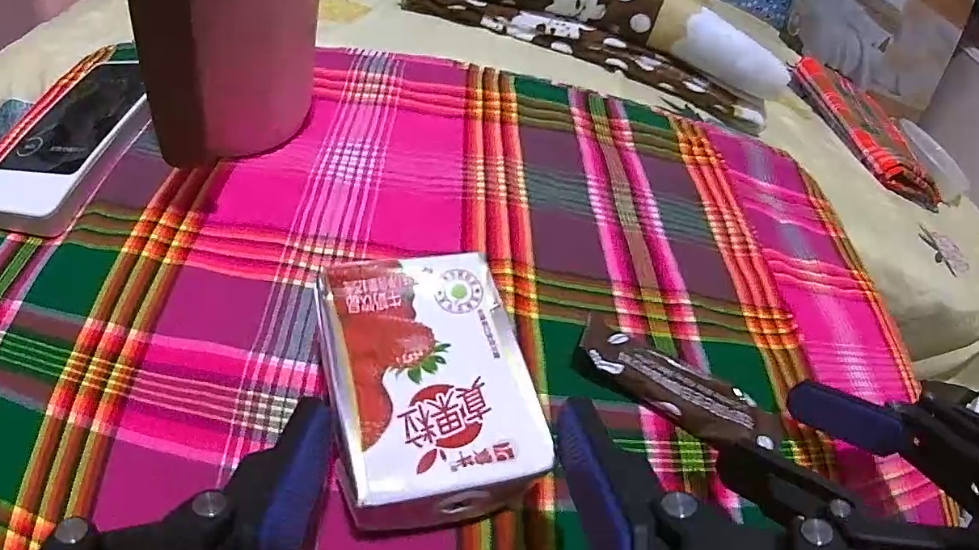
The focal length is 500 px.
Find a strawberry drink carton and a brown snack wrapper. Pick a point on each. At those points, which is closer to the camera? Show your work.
Strawberry drink carton: at (433, 385), depth ≈ 12.4 cm
Brown snack wrapper: at (680, 393), depth ≈ 16.4 cm
Depths: 12.4 < 16.4
Closer: strawberry drink carton
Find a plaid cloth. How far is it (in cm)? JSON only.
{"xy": [126, 304], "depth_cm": 15.9}
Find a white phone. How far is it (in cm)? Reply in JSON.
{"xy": [61, 151], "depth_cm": 18.8}
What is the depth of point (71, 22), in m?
0.45
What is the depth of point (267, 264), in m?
0.18
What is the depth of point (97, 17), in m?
0.46
